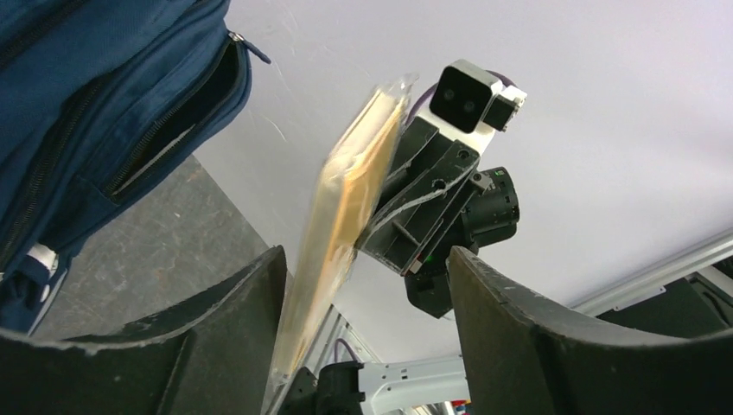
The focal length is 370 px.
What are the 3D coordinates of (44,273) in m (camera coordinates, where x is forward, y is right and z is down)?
(0.247, -0.219, 0.043)

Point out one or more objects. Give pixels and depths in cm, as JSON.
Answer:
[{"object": "notebook", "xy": [350, 199], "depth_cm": 10.7}]

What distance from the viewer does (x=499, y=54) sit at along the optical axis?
2.175 ft

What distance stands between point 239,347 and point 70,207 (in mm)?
192

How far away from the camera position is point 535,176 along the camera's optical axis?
0.717 metres

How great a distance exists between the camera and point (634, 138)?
0.670 meters

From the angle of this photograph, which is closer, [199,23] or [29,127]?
[29,127]

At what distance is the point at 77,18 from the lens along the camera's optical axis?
0.563ft

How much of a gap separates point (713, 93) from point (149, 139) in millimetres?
836

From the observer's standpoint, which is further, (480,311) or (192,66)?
(192,66)

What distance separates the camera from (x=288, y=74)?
728mm

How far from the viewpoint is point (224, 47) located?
285 mm

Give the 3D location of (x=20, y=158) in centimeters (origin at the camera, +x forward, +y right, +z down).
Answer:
(17.5, -16.7, -2.4)

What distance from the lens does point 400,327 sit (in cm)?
86.9

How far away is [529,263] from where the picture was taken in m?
0.772

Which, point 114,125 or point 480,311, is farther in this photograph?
point 114,125

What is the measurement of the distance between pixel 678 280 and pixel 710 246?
0.295 feet

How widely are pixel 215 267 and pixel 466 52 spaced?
1.919ft
